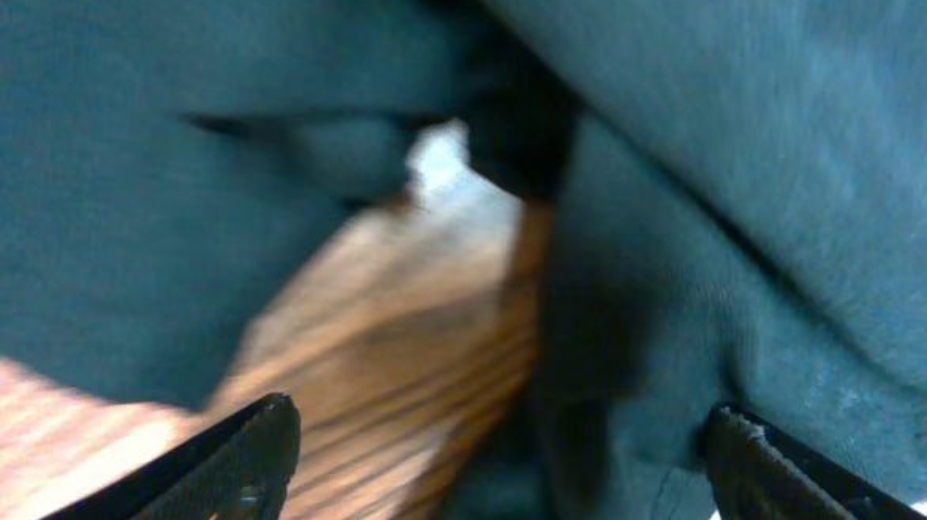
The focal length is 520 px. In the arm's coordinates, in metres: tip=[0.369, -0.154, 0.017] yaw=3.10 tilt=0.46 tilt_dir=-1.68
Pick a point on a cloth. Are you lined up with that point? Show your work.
Cloth: at (771, 92)
Spot straight below the gripper: (500, 389)
Error right in the picture ≈ 0.047 m
Error up in the picture ≈ 0.061 m
Picture right, in the arm's axes = (cos(yaw), sin(yaw)) = (cos(3.10), sin(3.10)) = (-0.999, 0.042)
Picture up, in the arm's axes = (-sin(yaw), cos(yaw)) = (-0.042, -0.999)
Move = error right * picture right + error up * picture up = 0.047 * (-0.999, 0.042) + 0.061 * (-0.042, -0.999) = (-0.050, -0.059) m
New position = tip + move = (0.369, -0.154) + (-0.050, -0.059) = (0.319, -0.213) m
Distance to move = sqrt((-0.050)^2 + (-0.059)^2) = 0.077 m
Lined up (within 0.02 m)? 0.077 >= 0.02, so no
